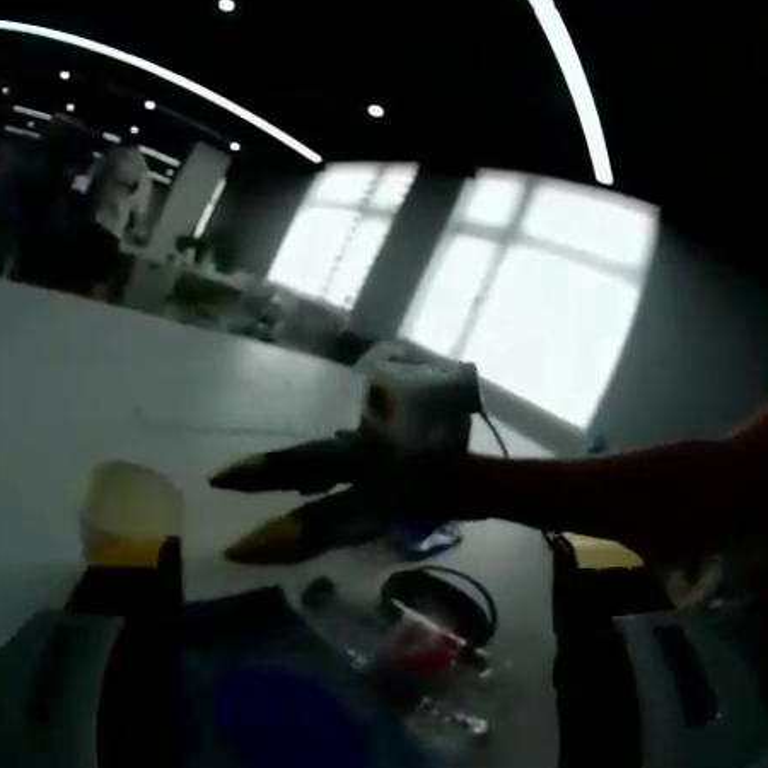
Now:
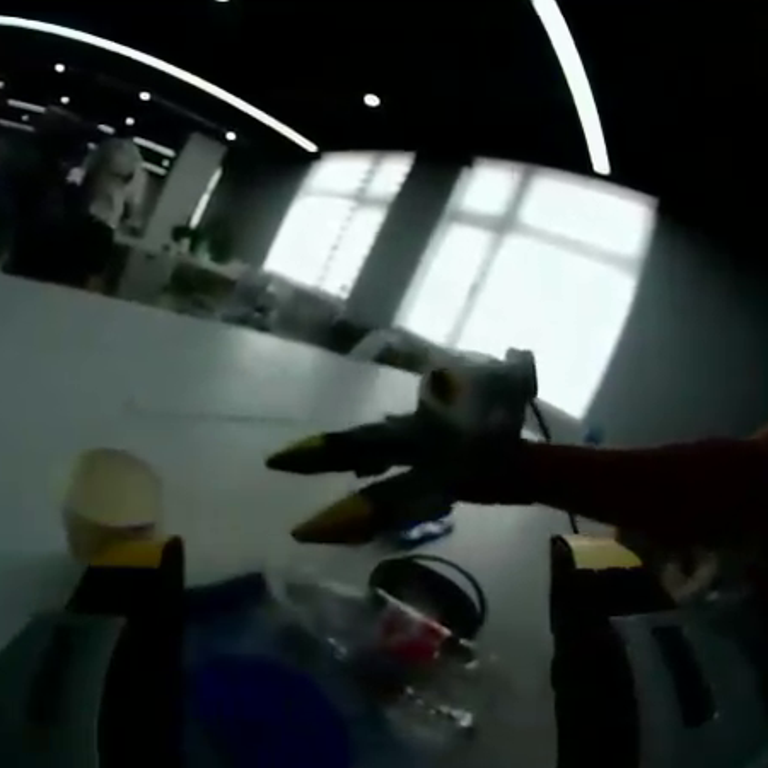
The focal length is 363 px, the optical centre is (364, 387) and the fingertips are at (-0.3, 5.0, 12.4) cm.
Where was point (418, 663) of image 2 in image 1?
[436, 672]
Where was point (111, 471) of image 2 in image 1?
[133, 484]
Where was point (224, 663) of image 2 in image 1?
[243, 673]
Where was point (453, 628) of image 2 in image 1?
[468, 638]
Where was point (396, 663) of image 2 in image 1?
[414, 672]
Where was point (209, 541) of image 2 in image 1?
[220, 553]
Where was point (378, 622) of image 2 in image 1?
[393, 632]
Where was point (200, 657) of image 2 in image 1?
[218, 668]
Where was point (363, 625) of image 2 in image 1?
[379, 636]
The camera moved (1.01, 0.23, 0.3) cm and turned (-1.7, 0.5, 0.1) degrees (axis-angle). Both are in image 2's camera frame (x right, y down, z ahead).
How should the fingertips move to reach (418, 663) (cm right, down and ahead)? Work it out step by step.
Same point in image 1: (436, 672)
Lens distortion: too large to triangulate
Depth ~ 17.4 cm
Right of the camera ~ 3.4 cm
Down from the camera ~ 16.9 cm
Offset = (right, down, depth) - fingertips = (3.4, 16.9, 17.4) - (-0.3, 5.0, 12.4) = (3.7, 11.9, 5.0) cm
Would the fingertips close on that exact spot? no
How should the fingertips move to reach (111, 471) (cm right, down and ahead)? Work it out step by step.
Same point in image 1: (133, 484)
Lens distortion: too large to triangulate
Depth ~ 17.3 cm
Right of the camera ~ -15.0 cm
Down from the camera ~ 5.0 cm
Offset = (right, down, depth) - fingertips = (-15.0, 5.0, 17.3) - (-0.3, 5.0, 12.4) = (-14.7, 0.0, 4.9) cm
Would the fingertips close on that exact spot? no
